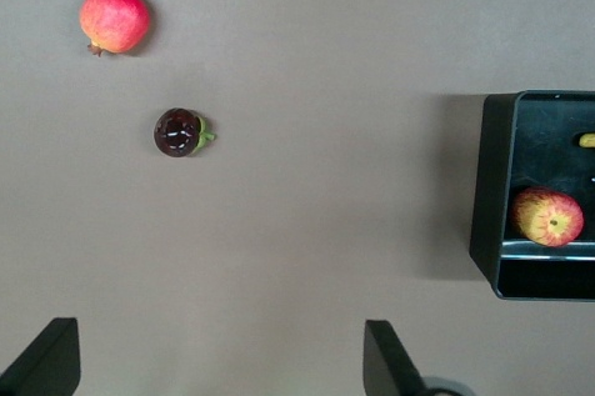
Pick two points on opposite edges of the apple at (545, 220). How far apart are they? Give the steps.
True size: about 6.8 cm
Opposite edges: (538, 243), (555, 190)
Size in pixels = sqrt((555 - 538)^2 + (243 - 190)^2) = 56 px
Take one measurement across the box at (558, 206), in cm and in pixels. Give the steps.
True size: about 25.1 cm
Opposite edges: (558, 91), (558, 299)
Size in pixels = 299 - 91 = 208 px
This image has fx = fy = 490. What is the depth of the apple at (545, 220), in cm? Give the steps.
Distance from the camera = focal length * true size / size in pixels = 490 * 6.8 / 56 = 59.5 cm
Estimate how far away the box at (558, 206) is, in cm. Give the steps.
Distance from the camera = focal length * true size / size in pixels = 490 * 25.1 / 208 = 59.1 cm
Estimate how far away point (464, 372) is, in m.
0.689
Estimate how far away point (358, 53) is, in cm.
61.3
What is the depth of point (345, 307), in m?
0.679
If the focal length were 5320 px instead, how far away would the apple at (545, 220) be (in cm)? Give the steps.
Distance from the camera = focal length * true size / size in pixels = 5320 * 6.8 / 56 = 646.0 cm
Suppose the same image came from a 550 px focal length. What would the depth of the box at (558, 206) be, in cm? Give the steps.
Distance from the camera = focal length * true size / size in pixels = 550 * 25.1 / 208 = 66.4 cm
